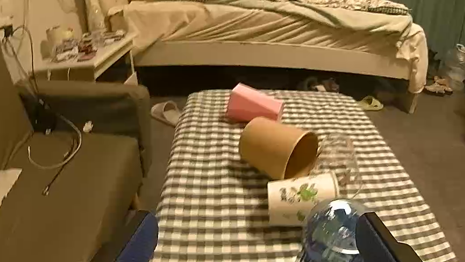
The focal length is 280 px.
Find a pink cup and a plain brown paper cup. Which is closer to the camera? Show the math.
Pink cup: pixel (254, 106), depth: about 49.4 cm
Plain brown paper cup: pixel (278, 147), depth: about 35.4 cm
Depths: 35.4 < 49.4
Answer: plain brown paper cup
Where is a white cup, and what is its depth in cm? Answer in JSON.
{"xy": [302, 196], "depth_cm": 30.5}
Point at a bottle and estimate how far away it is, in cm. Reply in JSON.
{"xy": [330, 259], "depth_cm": 19.4}
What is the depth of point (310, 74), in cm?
175.8
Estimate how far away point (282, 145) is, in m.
0.35
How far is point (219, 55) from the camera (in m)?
1.47
